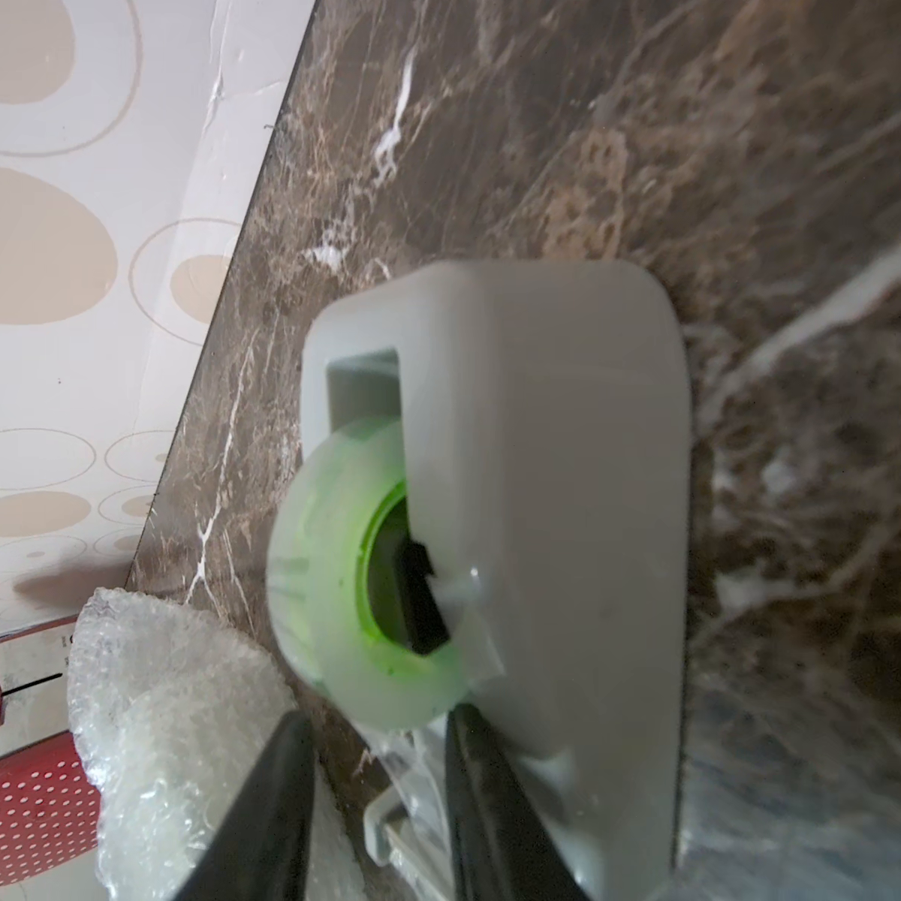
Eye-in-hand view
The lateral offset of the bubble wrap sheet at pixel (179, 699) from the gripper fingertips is 8 centimeters to the left.
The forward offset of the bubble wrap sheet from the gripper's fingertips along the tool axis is 7 centimeters.
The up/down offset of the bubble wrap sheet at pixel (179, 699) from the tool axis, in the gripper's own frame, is 8 centimeters down.
